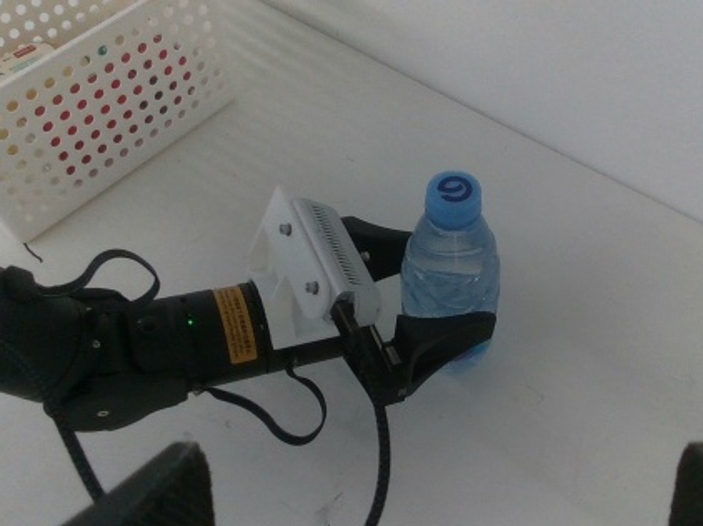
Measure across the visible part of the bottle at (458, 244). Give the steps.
Physical size: about 5.3 cm
Edge pixels: (408, 244), (495, 244)
Apparent size = 495 - 408 = 87 px
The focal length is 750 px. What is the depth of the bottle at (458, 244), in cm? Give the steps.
Depth = focal length * physical size / apparent size = 750 * 5.3 / 87 = 45.7 cm
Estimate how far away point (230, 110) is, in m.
0.711
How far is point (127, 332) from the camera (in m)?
0.398
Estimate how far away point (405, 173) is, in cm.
66.7
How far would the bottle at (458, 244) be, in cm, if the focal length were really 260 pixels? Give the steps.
Depth = focal length * physical size / apparent size = 260 * 5.3 / 87 = 15.8 cm
